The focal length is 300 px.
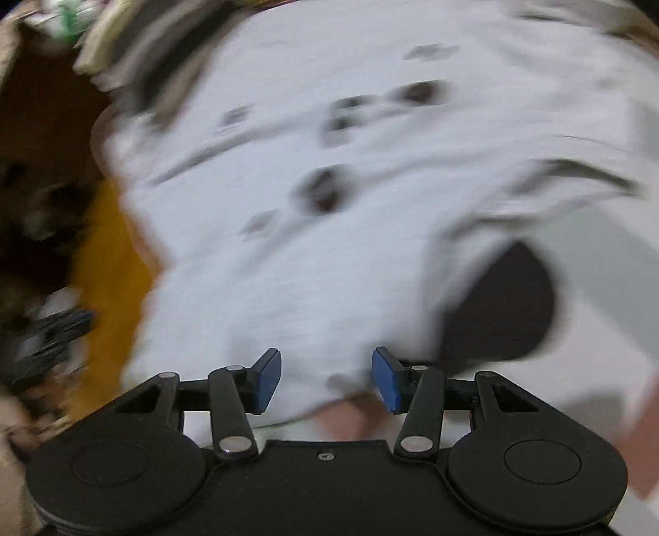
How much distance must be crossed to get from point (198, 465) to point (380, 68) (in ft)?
1.15

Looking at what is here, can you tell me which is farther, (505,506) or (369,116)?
(369,116)

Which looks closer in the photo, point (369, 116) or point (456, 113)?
point (456, 113)

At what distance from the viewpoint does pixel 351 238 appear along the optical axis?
0.25 meters

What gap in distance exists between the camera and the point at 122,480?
0.04m

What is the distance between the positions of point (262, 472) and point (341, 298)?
0.20 m

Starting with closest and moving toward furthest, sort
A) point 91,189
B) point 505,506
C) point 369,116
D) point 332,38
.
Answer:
point 505,506, point 369,116, point 332,38, point 91,189

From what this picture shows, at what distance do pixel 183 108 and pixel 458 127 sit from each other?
0.58 m

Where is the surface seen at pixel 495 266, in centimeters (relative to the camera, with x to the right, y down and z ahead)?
(11.7, -1.4, 18.4)

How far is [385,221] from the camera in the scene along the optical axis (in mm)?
231

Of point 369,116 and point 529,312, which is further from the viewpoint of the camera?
point 369,116

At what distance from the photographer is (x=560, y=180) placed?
16.0cm

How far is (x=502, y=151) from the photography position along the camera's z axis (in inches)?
7.23

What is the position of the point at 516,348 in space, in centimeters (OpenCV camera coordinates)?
(12.6, 4.0, 16.8)

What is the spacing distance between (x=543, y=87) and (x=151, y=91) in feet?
2.14

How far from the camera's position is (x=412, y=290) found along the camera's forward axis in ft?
0.69

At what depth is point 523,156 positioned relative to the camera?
175mm

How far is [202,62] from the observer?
1.599 feet

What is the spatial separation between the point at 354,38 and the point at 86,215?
3.754 ft

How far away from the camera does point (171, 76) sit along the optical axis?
0.47 metres

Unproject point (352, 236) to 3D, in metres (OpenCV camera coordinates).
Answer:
(0.024, -0.040, 0.245)

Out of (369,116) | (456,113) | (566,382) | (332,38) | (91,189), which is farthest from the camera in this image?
(91,189)

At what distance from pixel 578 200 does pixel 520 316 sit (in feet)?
0.31
